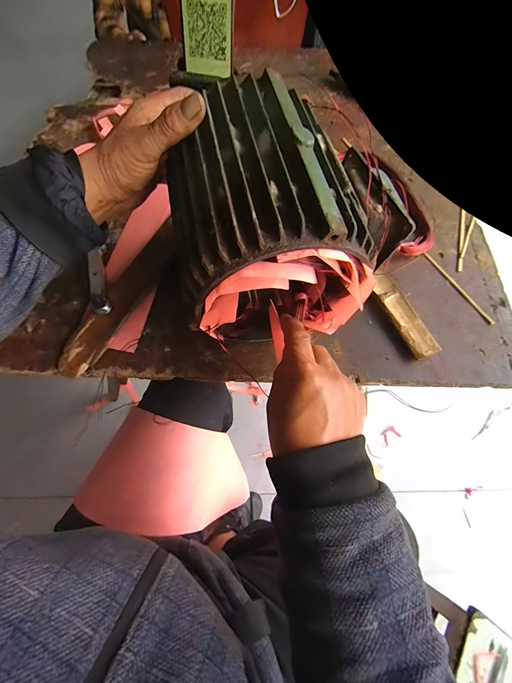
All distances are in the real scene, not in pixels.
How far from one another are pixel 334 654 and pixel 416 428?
2.854 ft

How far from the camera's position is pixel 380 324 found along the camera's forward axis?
368mm

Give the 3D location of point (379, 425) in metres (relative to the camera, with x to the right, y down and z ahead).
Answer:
(0.401, 0.271, 0.915)

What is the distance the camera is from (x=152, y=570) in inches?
8.38

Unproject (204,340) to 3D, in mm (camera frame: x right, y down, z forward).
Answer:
(-66, -1, 362)

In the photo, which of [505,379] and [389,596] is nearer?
[389,596]

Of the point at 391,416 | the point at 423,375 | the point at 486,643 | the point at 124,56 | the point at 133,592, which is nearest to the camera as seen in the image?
the point at 133,592

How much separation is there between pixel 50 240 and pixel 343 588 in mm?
364

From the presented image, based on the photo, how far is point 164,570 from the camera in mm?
216

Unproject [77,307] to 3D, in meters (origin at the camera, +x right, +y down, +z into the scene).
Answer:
(-0.235, -0.045, 0.372)

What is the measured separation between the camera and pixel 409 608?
18.7 cm

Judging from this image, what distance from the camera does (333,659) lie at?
18.2 centimetres

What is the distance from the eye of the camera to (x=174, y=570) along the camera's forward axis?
0.220 metres

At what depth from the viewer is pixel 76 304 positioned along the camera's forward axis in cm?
37.5

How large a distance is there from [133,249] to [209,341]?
189 mm

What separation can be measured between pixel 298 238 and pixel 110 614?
283mm

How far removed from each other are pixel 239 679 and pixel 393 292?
38.9 centimetres

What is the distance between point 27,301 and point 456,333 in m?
0.484

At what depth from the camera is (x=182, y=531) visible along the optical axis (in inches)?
16.44

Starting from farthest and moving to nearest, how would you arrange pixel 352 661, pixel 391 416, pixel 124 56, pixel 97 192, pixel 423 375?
1. pixel 391 416
2. pixel 124 56
3. pixel 423 375
4. pixel 97 192
5. pixel 352 661

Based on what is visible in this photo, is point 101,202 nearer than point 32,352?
Yes

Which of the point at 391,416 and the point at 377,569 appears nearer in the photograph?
the point at 377,569

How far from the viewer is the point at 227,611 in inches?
12.57
